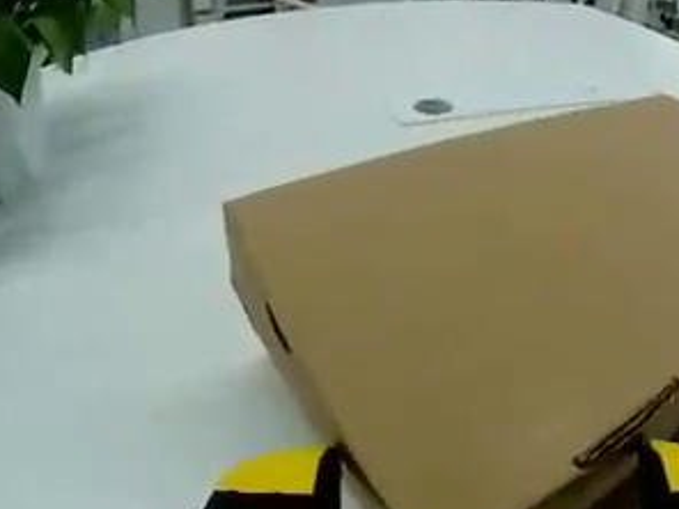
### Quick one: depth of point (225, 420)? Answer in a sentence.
From the viewpoint of this photo, point (225, 420) is 223 mm away.

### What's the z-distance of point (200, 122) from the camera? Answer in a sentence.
Point (200, 122) appears at a camera distance of 489 mm.

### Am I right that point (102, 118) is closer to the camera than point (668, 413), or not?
No

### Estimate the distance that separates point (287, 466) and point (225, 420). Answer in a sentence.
Measured point to point, point (287, 466) and point (225, 420) are 129 mm apart.

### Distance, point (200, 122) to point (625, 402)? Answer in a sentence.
A straight line from point (200, 122) to point (625, 402) would be 480 mm long.

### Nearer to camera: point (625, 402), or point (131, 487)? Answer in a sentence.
Of the two, point (625, 402) and point (131, 487), the one nearest the camera is point (625, 402).

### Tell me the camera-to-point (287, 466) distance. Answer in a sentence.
Along the camera's viewing axis, point (287, 466) is 105 mm out.

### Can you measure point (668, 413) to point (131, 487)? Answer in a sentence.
Point (668, 413) and point (131, 487) are 222 mm apart.

